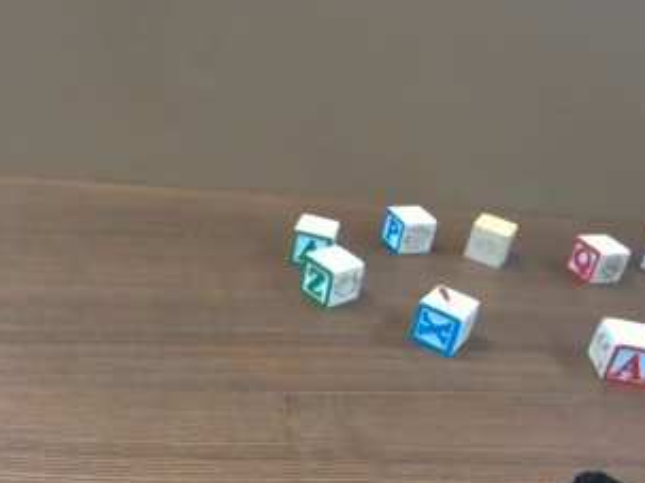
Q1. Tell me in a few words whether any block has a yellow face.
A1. Yes, one does.

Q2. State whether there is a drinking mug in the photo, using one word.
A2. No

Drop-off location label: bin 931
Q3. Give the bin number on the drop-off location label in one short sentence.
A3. The drop-off location is bin 931.

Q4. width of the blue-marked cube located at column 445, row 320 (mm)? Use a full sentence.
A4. The estimated width of the blue-marked cube located at column 445, row 320 is 35mm.

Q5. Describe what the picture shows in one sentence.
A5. Several letter blocks with colored and white faces are scattered on a brown wood-grain surface in front of a plain greyish-brown background.

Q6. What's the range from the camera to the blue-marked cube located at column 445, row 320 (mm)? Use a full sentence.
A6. The camera depth at the blue-marked cube located at column 445, row 320 is 432mm.

